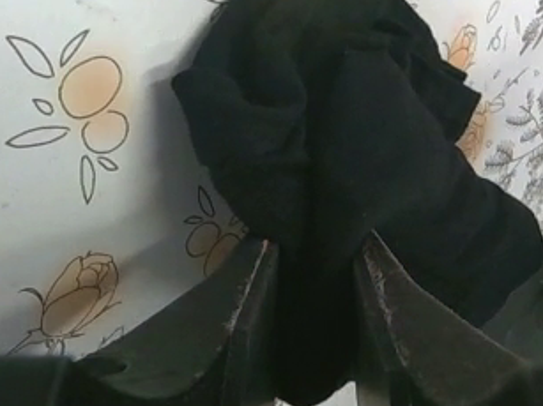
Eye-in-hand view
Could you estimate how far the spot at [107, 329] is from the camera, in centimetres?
The camera is 15.4 centimetres from the spot at [107, 329].
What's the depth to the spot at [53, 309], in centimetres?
14.2 centimetres, roughly.
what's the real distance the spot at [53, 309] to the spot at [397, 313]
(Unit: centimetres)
The distance is about 7.6 centimetres.
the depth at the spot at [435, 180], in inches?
Around 5.9 inches.
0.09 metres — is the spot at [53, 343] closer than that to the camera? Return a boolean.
False
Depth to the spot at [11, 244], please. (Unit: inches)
The depth is 5.1 inches.
